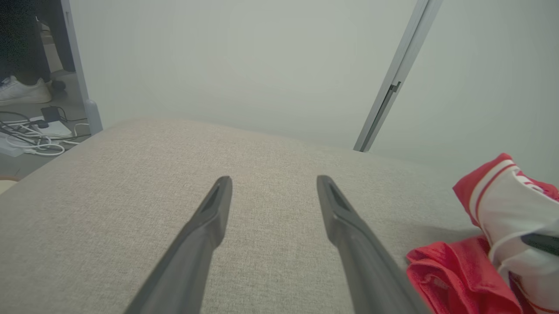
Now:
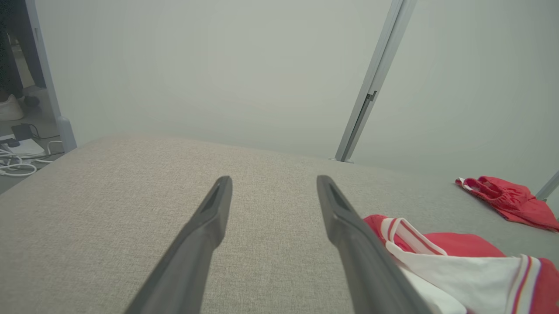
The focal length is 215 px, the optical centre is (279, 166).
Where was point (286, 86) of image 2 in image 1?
[307, 74]
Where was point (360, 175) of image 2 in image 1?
[381, 165]
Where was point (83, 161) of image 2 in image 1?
[116, 139]
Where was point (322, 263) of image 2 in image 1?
hidden
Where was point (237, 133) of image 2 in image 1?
[256, 121]
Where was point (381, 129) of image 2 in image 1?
[403, 122]
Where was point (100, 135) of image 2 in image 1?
[125, 119]
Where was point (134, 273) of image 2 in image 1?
[170, 241]
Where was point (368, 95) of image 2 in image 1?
[392, 86]
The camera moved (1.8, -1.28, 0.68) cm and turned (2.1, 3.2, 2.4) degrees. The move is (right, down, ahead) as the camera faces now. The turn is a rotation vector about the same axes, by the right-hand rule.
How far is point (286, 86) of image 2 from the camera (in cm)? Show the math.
Same point in image 1: (307, 74)
Lens distortion: small
With the camera's turn undone = (307, 74) rotated by (-2.1, -3.2, -2.4) degrees = (291, 83)
Parallax in x = 291 - 286 = 5 px, too small to triangulate
Depth by eye: about 67.0 cm
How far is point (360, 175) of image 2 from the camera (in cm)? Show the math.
Same point in image 1: (381, 165)
Lens distortion: small
With the camera's turn undone = (381, 165) rotated by (-2.1, -3.2, -2.4) degrees = (367, 169)
Parallax in x = 367 - 360 = 7 px, too small to triangulate
Depth by eye: about 43.8 cm
